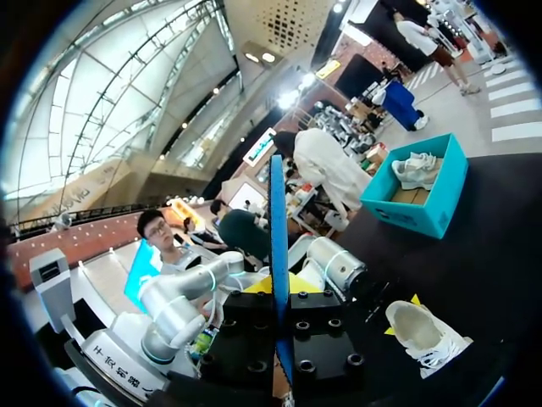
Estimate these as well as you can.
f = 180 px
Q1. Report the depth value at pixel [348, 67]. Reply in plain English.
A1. Pixel [348, 67] sits about 4.58 meters away.

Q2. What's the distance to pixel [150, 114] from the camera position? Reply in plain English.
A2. 3.30 meters or so.

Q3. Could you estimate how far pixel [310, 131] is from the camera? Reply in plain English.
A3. The depth is 1.31 meters.

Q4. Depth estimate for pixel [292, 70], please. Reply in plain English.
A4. 5.15 meters from the camera.

